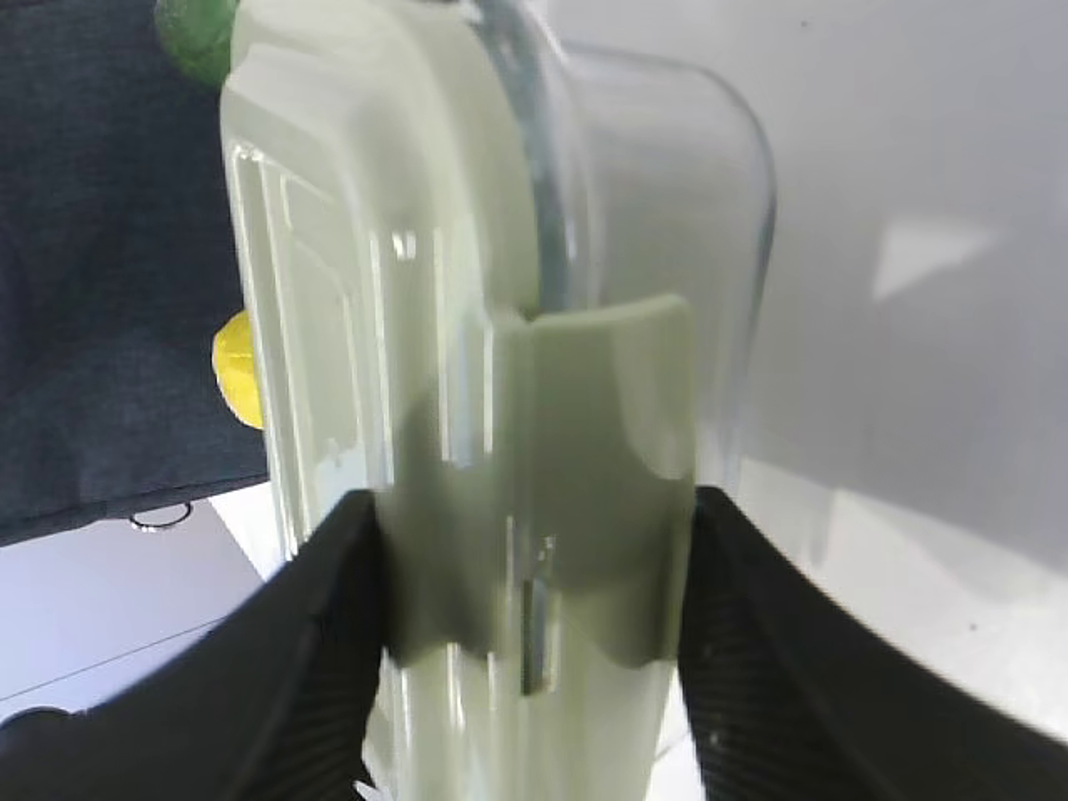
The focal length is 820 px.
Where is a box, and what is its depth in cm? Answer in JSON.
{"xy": [503, 334], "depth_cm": 8.7}
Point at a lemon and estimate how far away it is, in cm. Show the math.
Pixel: (236, 369)
Edges: (228, 323), (242, 422)
Span in the image = sqrt((242 - 228)^2 + (422 - 323)^2) = 100 px
True span ≈ 3.6 cm
Depth = focal length * true span / span in the image = 820 * 3.6 / 100 = 29.5 cm
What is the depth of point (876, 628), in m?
0.13
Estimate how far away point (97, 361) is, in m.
0.35
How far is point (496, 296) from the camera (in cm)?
8.9
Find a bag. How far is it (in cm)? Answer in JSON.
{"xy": [100, 251], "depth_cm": 34.5}
